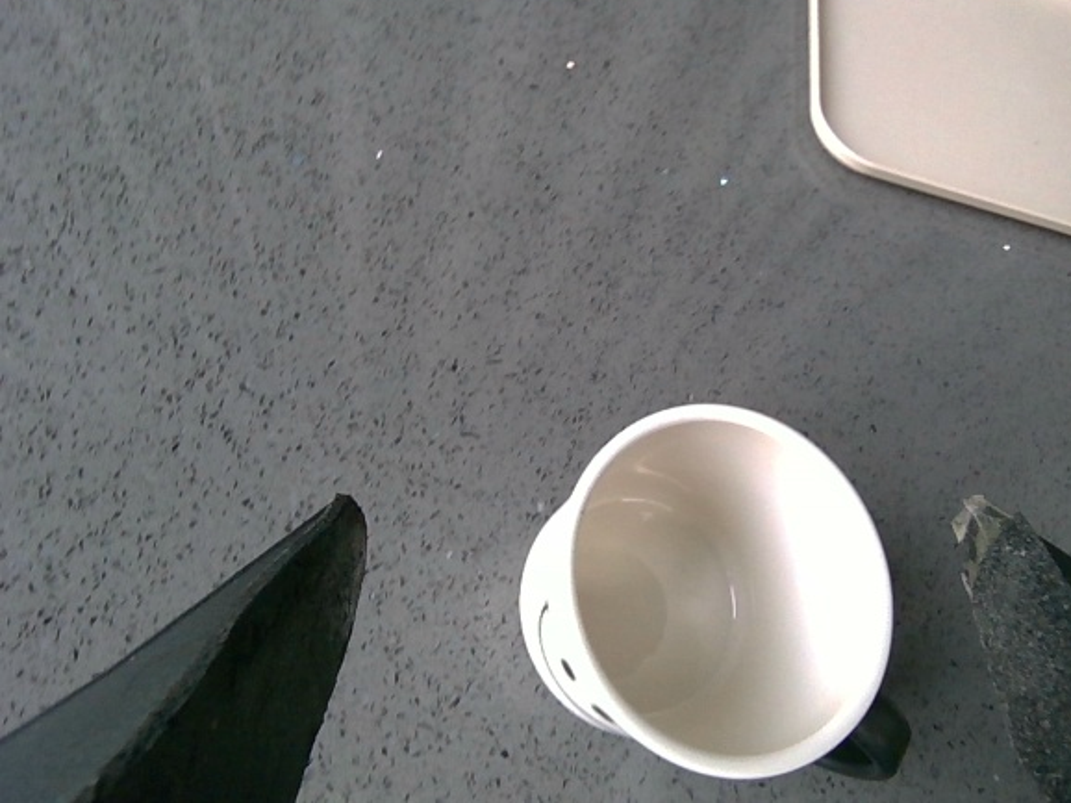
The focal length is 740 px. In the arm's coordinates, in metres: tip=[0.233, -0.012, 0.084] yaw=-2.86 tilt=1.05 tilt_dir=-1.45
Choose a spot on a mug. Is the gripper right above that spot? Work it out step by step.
Mug: pixel (706, 599)
Where the gripper would land: (472, 673)
Gap right in the picture ≈ 0.082 m
Gap up in the picture ≈ 0.027 m
Picture right, in the arm's axes = (cos(yaw), sin(yaw)) = (cos(-2.86), sin(-2.86)) = (-0.961, -0.278)
Picture up, in the arm's axes = (-sin(yaw), cos(yaw)) = (0.278, -0.961)
Move = gap right × picture right + gap up × picture up = 0.082 × (-0.961, -0.278) + 0.027 × (0.278, -0.961) = (-0.071, -0.049) m
Target = tip + move = (0.233, -0.012) + (-0.071, -0.049) = (0.162, -0.061) m
Length of the move = √((-0.071)² + (-0.049)²) = 0.086 m
Lined up (within 0.02 m)? 0.086 ≥ 0.02, so no
